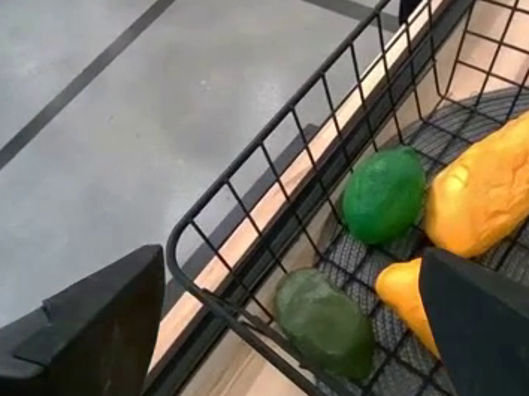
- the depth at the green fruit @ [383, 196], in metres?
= 0.316
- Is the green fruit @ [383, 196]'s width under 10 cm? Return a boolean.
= True
